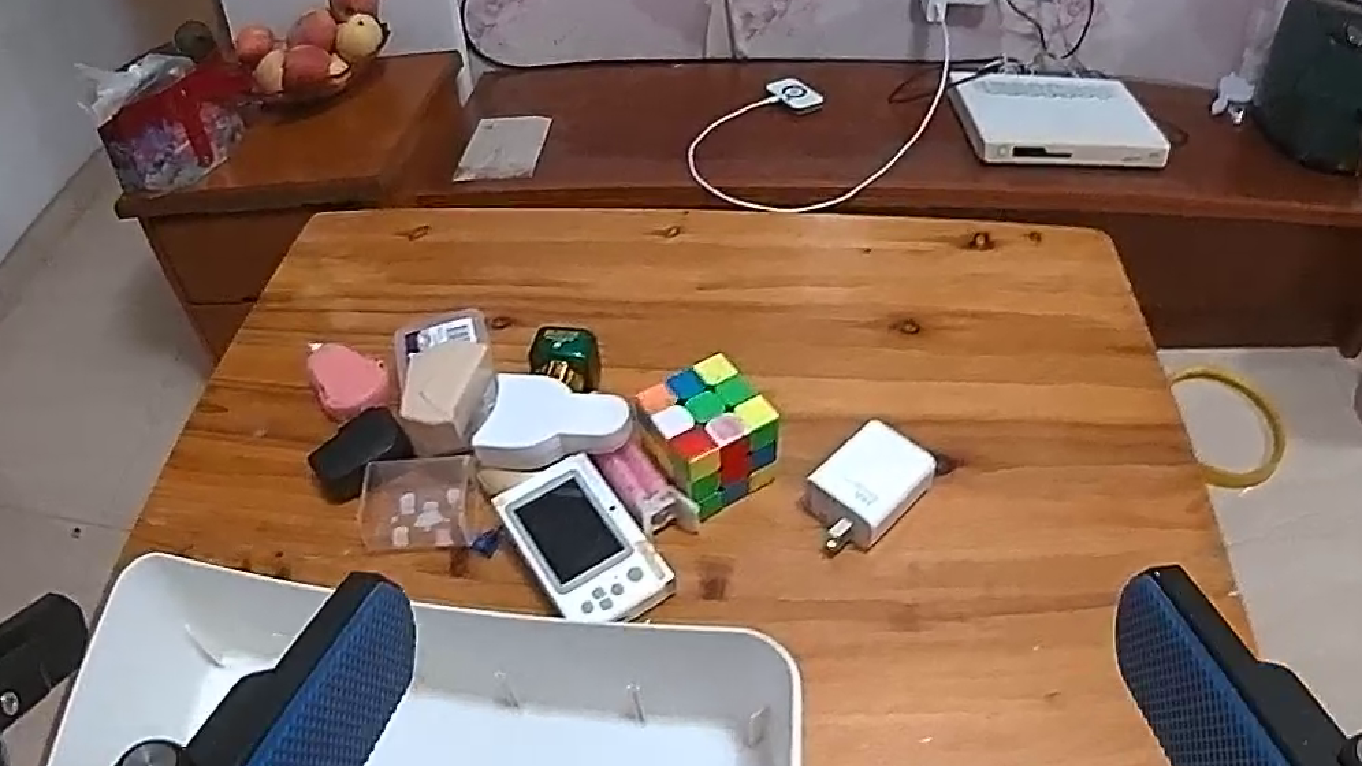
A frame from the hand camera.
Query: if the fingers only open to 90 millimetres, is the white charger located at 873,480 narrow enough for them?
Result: yes
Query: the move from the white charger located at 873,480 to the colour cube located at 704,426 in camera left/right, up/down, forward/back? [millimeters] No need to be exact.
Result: left: 84 millimetres / up: 29 millimetres / back: 11 millimetres
